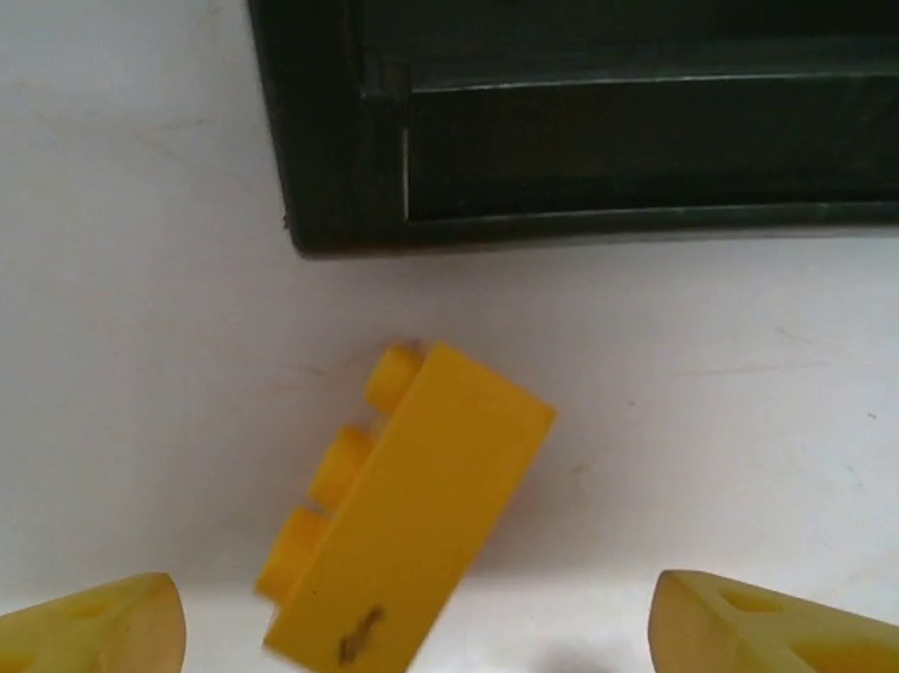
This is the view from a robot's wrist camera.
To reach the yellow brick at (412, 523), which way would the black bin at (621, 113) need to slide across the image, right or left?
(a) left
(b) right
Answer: a
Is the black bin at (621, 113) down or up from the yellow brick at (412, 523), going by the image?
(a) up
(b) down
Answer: a
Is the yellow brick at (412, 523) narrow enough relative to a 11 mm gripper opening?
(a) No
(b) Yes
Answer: a
